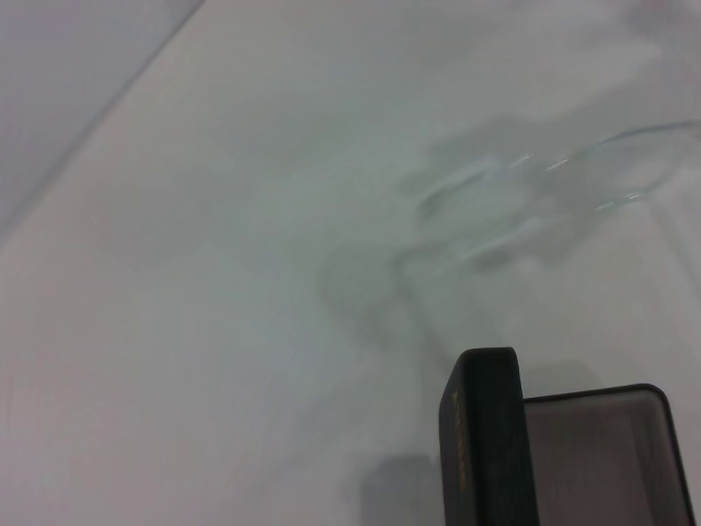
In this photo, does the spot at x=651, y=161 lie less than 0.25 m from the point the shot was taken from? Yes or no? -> no
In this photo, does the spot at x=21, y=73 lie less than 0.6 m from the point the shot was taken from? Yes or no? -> yes
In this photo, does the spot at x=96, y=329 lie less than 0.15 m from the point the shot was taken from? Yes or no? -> no
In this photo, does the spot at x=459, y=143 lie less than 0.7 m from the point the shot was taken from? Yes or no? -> yes
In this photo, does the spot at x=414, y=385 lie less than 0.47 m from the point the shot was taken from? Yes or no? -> yes
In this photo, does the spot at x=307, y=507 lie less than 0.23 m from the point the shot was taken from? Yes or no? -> no
